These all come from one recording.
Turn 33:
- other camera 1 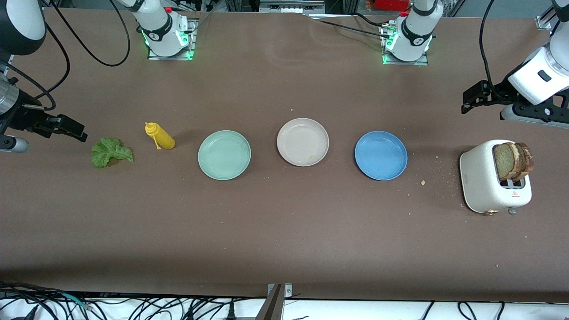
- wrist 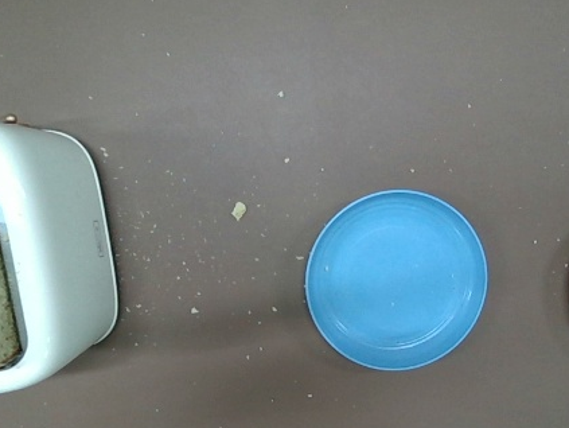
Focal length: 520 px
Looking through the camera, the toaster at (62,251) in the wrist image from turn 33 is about 0.448 metres away.
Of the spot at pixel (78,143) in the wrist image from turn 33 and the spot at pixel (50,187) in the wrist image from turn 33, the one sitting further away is the spot at pixel (78,143) in the wrist image from turn 33.
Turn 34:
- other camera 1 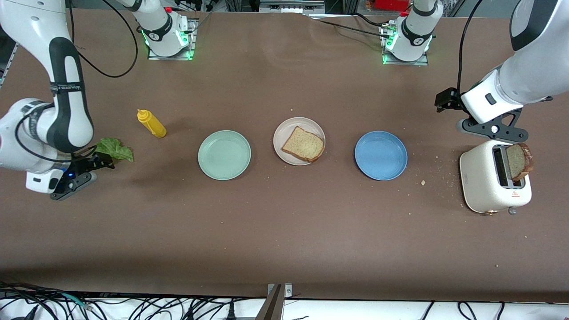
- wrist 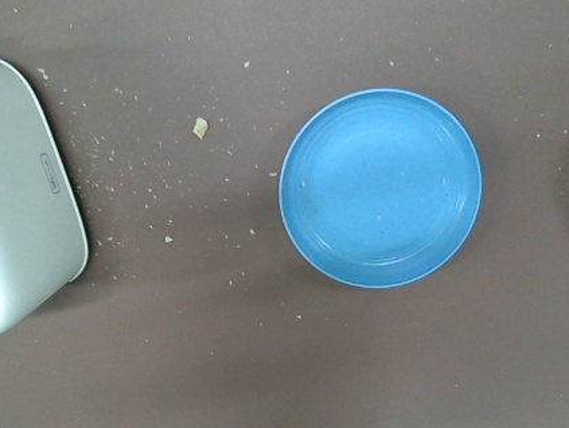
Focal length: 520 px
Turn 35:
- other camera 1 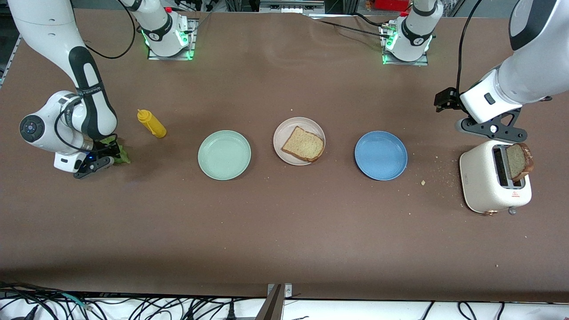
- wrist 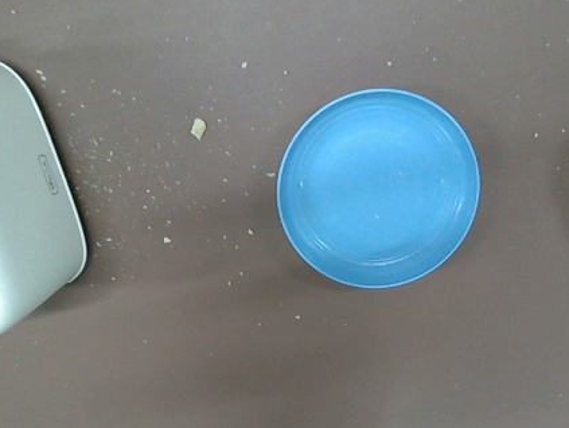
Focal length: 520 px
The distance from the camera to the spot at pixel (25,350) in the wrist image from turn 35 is 0.598 metres.
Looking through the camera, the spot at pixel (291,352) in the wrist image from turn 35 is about 0.585 metres away.
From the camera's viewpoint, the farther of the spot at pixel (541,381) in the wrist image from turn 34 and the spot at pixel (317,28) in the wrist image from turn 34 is the spot at pixel (541,381) in the wrist image from turn 34.
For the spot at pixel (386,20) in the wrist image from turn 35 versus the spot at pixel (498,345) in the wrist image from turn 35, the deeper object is the spot at pixel (498,345) in the wrist image from turn 35.
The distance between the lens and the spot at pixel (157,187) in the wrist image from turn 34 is 0.541 metres.
